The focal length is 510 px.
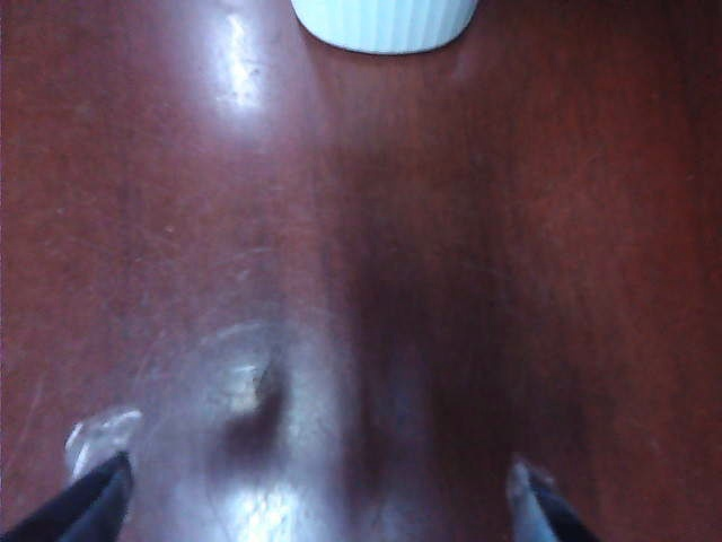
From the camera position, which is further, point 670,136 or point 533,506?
point 670,136

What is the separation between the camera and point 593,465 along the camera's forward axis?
8.23 inches

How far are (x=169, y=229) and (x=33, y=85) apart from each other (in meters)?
0.088

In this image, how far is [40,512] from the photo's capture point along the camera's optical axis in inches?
3.51

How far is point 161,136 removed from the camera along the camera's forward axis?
221mm

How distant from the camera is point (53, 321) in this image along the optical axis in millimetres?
210

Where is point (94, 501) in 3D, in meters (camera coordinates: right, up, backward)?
(-0.050, -0.042, -0.094)

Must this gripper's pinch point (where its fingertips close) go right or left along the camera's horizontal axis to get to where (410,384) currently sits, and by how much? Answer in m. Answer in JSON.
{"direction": "right", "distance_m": 0.028}

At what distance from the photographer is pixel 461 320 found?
0.708 ft

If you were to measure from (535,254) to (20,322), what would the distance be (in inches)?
8.50

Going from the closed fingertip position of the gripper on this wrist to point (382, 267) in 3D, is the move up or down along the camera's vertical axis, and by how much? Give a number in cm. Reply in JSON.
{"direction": "up", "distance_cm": 4.7}

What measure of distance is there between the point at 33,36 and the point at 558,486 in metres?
0.295

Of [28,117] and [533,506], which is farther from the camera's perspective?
[28,117]

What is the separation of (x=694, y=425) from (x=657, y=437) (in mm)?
17

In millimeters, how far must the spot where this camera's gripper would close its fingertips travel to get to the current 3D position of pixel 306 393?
97

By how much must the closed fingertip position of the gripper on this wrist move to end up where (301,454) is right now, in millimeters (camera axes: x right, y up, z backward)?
(-16, -29, -92)

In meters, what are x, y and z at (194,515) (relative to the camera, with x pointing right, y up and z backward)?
(-0.068, -0.094, -0.200)

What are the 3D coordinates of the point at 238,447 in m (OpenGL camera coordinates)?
(-0.052, -0.070, -0.205)

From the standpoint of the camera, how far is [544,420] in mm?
211

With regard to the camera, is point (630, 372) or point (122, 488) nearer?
point (122, 488)

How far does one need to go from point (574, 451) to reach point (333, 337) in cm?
10.9

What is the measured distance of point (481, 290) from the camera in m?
0.218

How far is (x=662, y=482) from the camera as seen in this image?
20.9 cm

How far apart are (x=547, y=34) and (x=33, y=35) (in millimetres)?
230

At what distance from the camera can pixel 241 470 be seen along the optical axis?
0.668 feet
